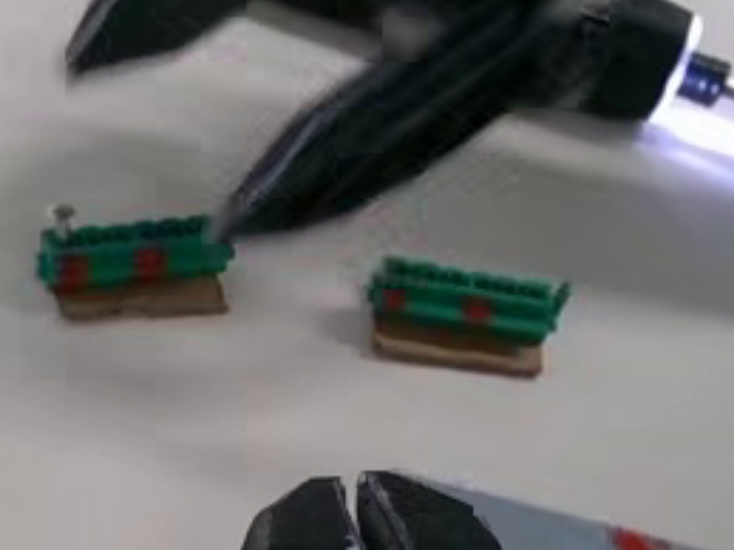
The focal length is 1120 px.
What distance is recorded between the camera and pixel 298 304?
0.899 feet

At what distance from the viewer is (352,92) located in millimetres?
236

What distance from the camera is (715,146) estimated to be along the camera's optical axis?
38.4 centimetres

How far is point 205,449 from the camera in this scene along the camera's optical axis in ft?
0.77

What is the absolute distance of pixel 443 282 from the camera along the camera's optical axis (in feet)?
0.87

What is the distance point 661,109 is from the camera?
0.39m

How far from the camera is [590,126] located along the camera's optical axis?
37.2cm

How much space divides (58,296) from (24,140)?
62 mm

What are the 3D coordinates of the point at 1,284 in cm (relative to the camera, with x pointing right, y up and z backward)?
(-8.6, -0.2, -25.7)

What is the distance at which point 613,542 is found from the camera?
0.18 m

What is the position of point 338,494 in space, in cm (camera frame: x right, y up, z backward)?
(-0.2, -1.7, -8.5)

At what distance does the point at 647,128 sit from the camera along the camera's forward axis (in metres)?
0.38

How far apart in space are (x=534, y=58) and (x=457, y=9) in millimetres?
18

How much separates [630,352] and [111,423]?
5.27 inches

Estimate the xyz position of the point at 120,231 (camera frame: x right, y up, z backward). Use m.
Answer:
(-0.056, 0.010, -0.253)
